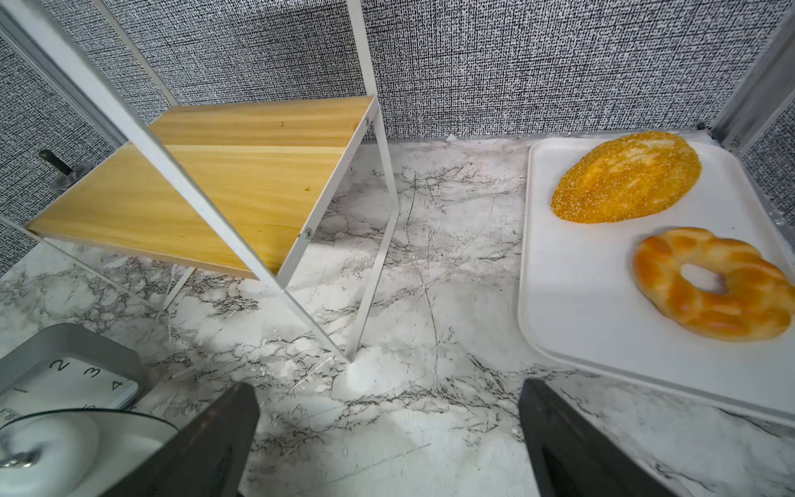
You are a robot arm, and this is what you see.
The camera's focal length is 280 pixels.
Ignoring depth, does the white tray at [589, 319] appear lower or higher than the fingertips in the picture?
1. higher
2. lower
1. higher

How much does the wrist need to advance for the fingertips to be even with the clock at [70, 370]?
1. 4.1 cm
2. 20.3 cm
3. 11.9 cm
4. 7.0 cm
3. 11.9 cm

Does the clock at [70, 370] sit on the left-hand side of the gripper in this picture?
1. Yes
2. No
1. Yes

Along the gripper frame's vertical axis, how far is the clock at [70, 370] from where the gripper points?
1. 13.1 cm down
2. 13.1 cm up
1. 13.1 cm down

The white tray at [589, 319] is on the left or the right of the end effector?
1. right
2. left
1. right

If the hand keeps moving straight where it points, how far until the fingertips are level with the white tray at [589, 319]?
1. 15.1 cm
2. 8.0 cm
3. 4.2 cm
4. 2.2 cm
1. 15.1 cm

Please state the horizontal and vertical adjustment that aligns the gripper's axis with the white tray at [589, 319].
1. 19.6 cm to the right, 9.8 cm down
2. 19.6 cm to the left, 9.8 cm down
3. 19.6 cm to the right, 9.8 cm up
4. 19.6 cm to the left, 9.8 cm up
1. 19.6 cm to the right, 9.8 cm down

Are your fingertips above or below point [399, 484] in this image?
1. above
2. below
1. above

